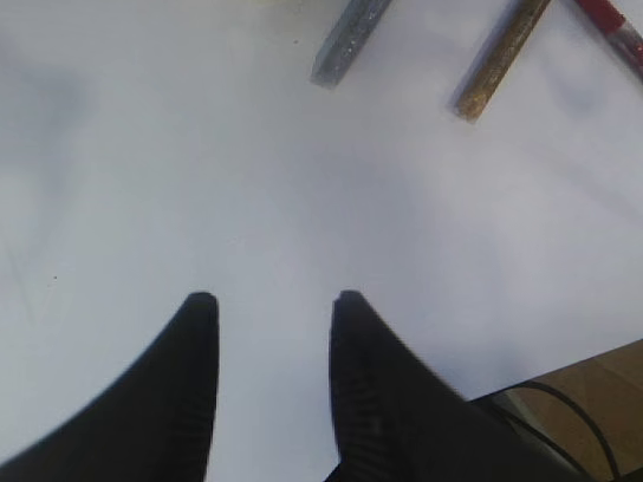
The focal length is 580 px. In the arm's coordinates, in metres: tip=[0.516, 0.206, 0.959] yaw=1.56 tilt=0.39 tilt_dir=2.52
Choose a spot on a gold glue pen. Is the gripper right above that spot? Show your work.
Gold glue pen: pixel (475, 97)
Where the gripper would land: (187, 221)
Offset right in the picture ≈ 0.166 m
Offset up in the picture ≈ 0.070 m
Picture right, in the arm's axes = (cos(yaw), sin(yaw)) = (cos(1.56), sin(1.56)) = (0.011, 1.000)
Picture up, in the arm's axes = (-sin(yaw), cos(yaw)) = (-1.000, 0.011)
Move = offset right × picture right + offset up × picture up = 0.166 × (0.011, 1.000) + 0.070 × (-1.000, 0.011) = (-0.068, 0.167) m
Target = tip + move = (0.516, 0.206) + (-0.068, 0.167) = (0.448, 0.373) m
Length of the move = √((-0.068)² + 0.167²) = 0.180 m
Lined up (within 0.02 m)? 0.180 ≥ 0.02, so no
